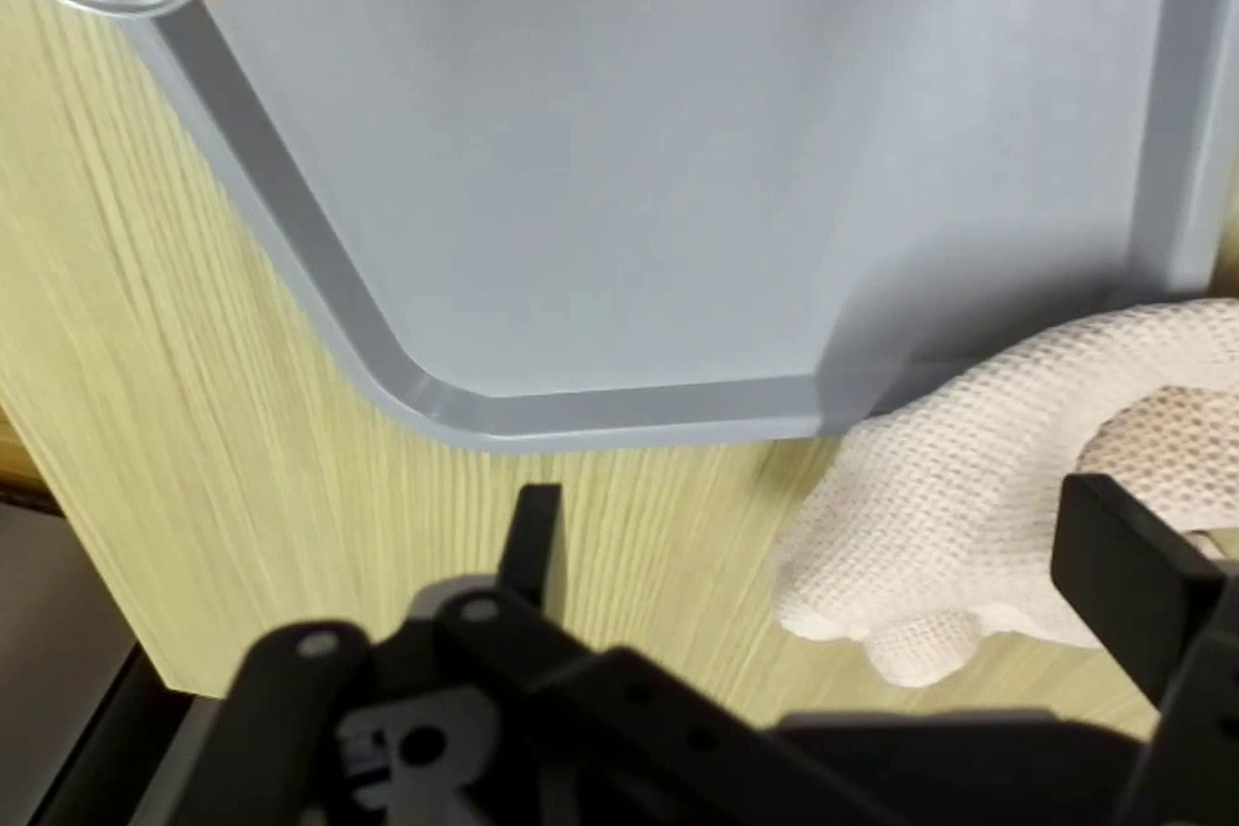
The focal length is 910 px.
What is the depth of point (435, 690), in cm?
10.3
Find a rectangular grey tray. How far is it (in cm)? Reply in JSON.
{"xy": [660, 207], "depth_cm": 30.5}
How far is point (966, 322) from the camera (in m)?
0.320
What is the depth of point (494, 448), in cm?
38.6
